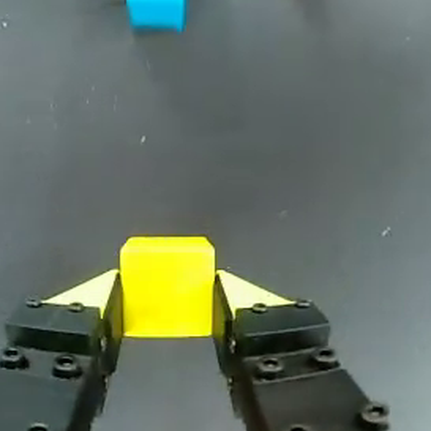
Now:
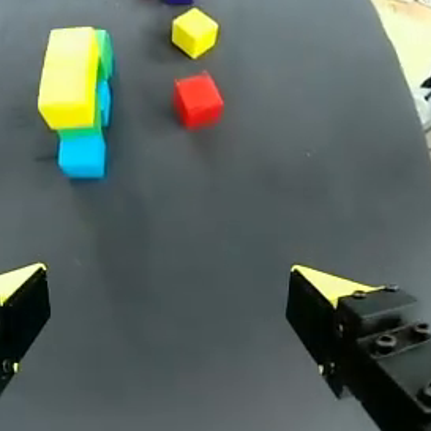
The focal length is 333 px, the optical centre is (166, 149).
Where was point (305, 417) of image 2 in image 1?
[397, 359]
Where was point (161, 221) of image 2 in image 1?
[261, 88]
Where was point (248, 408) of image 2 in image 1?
[345, 346]
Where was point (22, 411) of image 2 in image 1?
hidden
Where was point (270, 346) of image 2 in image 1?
[379, 265]
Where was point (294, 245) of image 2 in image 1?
[408, 139]
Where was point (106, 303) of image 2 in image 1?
[183, 199]
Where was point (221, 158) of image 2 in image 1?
[328, 22]
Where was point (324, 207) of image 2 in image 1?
out of view
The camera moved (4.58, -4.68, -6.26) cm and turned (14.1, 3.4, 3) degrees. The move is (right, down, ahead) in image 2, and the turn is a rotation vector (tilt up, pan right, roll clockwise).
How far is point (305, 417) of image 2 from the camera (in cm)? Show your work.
Same point in image 1: (397, 359)
Lens distortion: too large to triangulate
Estimated depth ≈ 18.4 cm
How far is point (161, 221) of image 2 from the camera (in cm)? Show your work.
Same point in image 1: (261, 88)
Lens distortion: small
Corrected for the turn = (261, 88) rotated by (-14.1, -3.4, -3) degrees = (237, 167)
Parallax in x = 237 - 161 = 76 px
Pixels from centre = 237 - 166 = 71 px
Depth = (focal length * move right - pixels from centre * move ahead) / parallax = (333 * 4.58 - 71 * (-6.26)) / 76 = (1525.14 - (-444.46)) / 76 = 1969.6 / 76 = 25.9 cm
